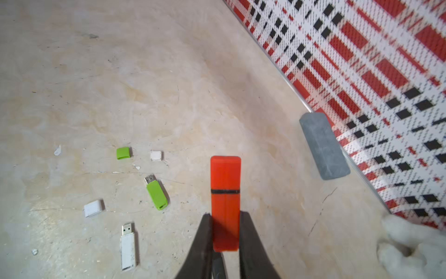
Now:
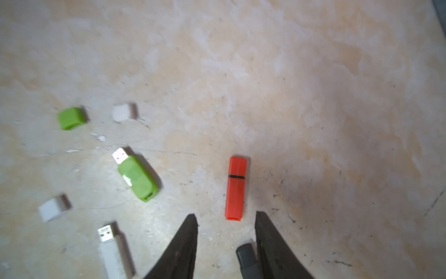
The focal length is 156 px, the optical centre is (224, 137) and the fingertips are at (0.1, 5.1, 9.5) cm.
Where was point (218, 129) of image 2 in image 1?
[207, 173]
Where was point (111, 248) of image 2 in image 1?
[129, 239]
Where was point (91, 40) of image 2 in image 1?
[145, 114]
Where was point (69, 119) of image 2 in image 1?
[124, 153]
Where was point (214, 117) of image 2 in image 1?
[205, 166]
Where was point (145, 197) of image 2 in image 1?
[159, 207]
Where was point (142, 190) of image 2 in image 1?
[159, 203]
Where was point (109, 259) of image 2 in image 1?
[125, 247]
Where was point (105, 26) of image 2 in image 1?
[155, 110]
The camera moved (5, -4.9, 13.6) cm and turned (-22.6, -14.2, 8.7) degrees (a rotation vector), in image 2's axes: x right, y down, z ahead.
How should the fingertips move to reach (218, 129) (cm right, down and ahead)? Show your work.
In image 1: (207, 173)
Lens distortion: small
Without the rotation = (207, 173) rotated by (22.6, 14.2, -8.7) degrees = (247, 110)
Shift in x = 247 − 218 = 29 px
Pixels from centre = 247 − 224 = 23 px
Depth = (focal length × move right − pixels from centre × move ahead) ÷ shift = (156 × 5 − 23 × 13.6) ÷ 29 = (780 − 312.8) ÷ 29 = 467.2 ÷ 29 = 16.1 cm
Right of the camera = (x − centre x) × depth ÷ focal length = (218 − 224) × 16.1 ÷ 156 = -0.6 cm
Down from the camera = (y − centre y) × depth ÷ focal length = (129 − 137) × 16.1 ÷ 156 = -0.8 cm
From the fingertips = (right, down, depth) − fingertips = (-0.6, -0.8, 16.1) − (0.1, 5.1, 9.5) = (-0.7, -5.9, 6.6) cm
Between the fingers? no
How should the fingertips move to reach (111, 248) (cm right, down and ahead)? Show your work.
In image 1: (129, 239)
Lens distortion: small
Without the rotation = (129, 239) rotated by (22.6, 14.2, -8.7) degrees = (194, 168)
Shift in x = 194 − 111 = 83 px
Pixels from centre = 194 − 224 = -30 px
Depth = (focal length × move right − pixels from centre × move ahead) ÷ shift = (156 × 5 − (-30) × 13.6) ÷ 83 = (780 − (-408)) ÷ 83 = 1188 ÷ 83 = 14.3 cm
Right of the camera ≈ -10.4 cm
Down from the camera ≈ 9.6 cm
From the fingertips = (right, down, depth) − fingertips = (-10.4, 9.6, 14.3) − (0.1, 5.1, 9.5) = (-10.5, 4.5, 4.8) cm
Between the fingers? no
